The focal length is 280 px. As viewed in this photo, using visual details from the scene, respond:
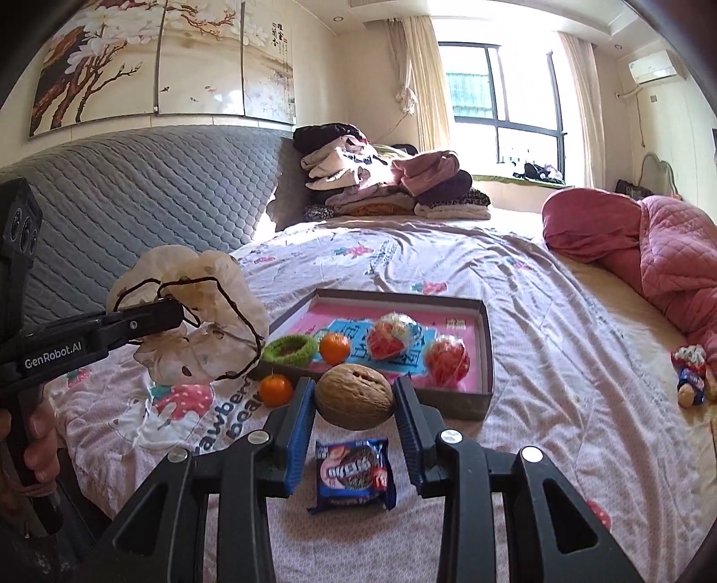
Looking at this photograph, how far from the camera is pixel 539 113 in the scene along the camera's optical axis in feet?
7.086

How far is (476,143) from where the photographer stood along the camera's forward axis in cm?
270.3

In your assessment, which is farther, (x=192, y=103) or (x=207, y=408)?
(x=192, y=103)

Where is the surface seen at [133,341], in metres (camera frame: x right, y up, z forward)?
(-0.138, -0.017, 0.129)

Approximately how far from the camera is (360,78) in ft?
7.094

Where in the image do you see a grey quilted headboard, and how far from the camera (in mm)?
(148, 197), 642 mm

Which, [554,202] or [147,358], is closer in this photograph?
[147,358]

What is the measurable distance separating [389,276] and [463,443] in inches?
21.47

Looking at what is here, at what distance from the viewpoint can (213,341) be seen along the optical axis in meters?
0.148

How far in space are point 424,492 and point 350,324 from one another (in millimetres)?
382

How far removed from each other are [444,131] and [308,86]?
1.321 m

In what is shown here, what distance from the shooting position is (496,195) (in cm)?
241.9

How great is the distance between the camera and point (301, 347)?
1.153 feet

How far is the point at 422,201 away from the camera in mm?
1242

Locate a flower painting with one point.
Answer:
(134, 56)

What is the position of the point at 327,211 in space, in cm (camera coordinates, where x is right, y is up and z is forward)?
(-15.3, 55.4, 142.1)

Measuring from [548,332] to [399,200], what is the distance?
114.7cm

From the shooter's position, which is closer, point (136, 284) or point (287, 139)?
point (136, 284)

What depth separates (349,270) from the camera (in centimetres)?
65.3
